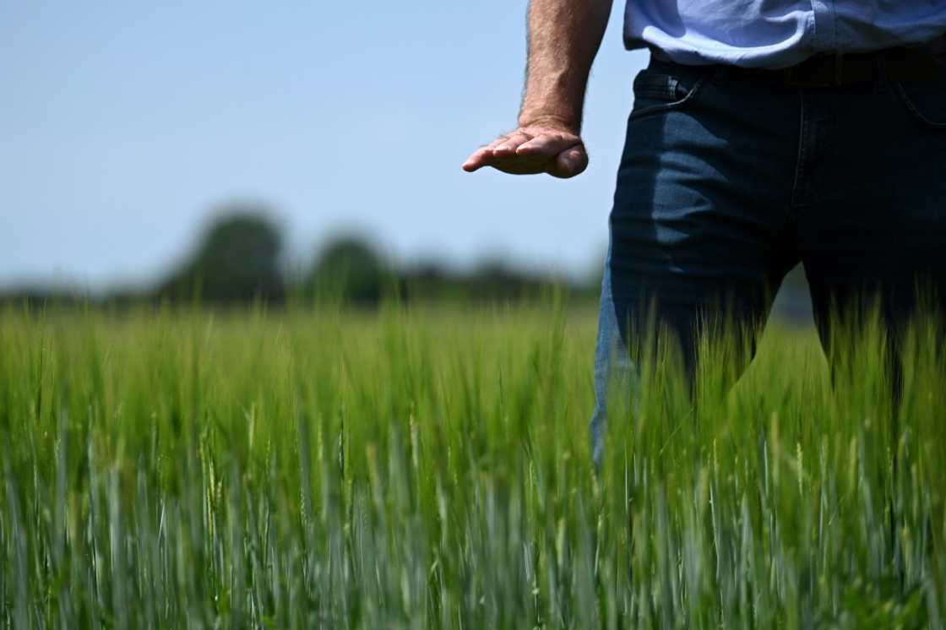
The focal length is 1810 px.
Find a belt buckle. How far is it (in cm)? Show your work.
Position in the image: (818, 83)
Edge pixels: (786, 79), (843, 71)
Size in pixels = sqrt((843 - 786)^2 + (79 - 71)^2) = 58 px
True size ≈ 6.3 cm
Depth = focal length * true size / size in pixels = 1810 * 6.3 / 58 = 196.6 cm
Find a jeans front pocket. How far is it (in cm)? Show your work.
Position in the image: (665, 88)
Edge pixels: (633, 100), (704, 73)
Size in pixels = sqrt((704 - 633)^2 + (100 - 73)^2) = 76 px
True size ≈ 8.5 cm
Depth = focal length * true size / size in pixels = 1810 * 8.5 / 76 = 202.4 cm
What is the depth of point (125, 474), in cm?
178.0
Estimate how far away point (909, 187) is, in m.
1.993
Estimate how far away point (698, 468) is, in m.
1.781
